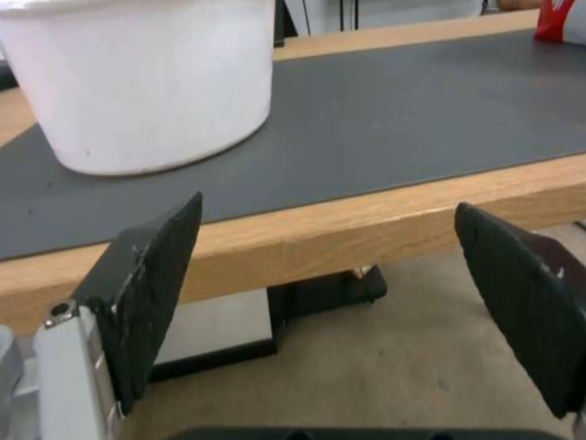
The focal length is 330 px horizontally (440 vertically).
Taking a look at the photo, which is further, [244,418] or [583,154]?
[244,418]

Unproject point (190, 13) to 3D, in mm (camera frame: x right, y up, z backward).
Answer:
(-62, 94, -198)

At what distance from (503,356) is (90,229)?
45.59 inches

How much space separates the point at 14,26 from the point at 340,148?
0.21 m

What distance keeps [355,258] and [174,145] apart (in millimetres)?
138

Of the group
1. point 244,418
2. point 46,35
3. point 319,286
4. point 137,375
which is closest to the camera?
point 137,375

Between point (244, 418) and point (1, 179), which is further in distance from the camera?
point (244, 418)

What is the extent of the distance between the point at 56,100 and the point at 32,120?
226 mm

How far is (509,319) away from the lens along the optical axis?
0.302 ft

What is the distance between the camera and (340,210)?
0.19 meters

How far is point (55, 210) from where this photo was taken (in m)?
0.21

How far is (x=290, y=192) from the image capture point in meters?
0.20

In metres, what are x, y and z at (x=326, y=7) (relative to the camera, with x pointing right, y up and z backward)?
(0.290, 1.352, -2.751)

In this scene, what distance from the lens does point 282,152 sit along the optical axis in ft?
0.82

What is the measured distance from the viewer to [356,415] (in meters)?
0.92

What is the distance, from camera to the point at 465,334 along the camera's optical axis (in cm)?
107.0

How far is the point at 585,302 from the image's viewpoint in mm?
71

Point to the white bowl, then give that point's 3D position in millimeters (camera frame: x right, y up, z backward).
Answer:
(140, 70), at (-93, 69, -201)
